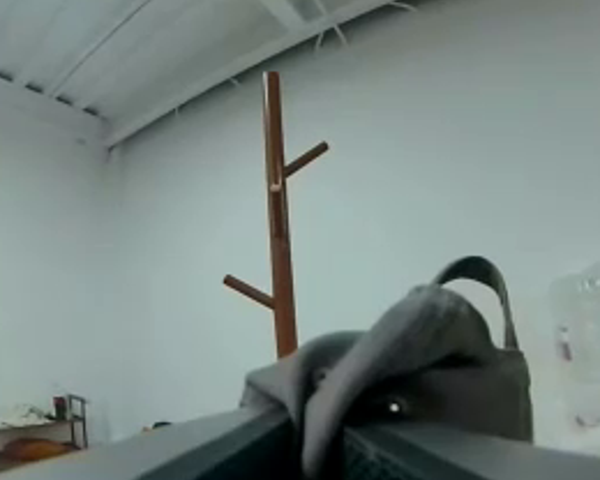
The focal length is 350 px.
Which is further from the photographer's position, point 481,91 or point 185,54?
point 185,54

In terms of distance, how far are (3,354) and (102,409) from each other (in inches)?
30.72

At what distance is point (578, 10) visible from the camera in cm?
111.9

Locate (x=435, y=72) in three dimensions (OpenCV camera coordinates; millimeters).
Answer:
(611, -760, 1430)

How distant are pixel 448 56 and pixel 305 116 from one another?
75.6cm

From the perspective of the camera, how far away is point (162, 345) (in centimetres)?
198.4

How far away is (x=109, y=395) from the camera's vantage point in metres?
2.19

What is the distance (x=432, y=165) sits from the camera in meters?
1.38

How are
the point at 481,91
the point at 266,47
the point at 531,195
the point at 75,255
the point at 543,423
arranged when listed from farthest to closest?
1. the point at 75,255
2. the point at 266,47
3. the point at 481,91
4. the point at 531,195
5. the point at 543,423

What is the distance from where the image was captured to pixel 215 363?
1.76 metres

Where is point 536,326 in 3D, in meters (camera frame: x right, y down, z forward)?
(0.815, 0.300, 1.049)

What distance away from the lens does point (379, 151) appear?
150.5 centimetres

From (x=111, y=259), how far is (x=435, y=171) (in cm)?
224.9

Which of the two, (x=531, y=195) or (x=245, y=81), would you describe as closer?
(x=531, y=195)

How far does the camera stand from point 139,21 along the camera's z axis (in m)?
1.64

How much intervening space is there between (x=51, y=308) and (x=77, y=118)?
139.8cm

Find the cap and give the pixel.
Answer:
(437,351)

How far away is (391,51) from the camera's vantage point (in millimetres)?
1556
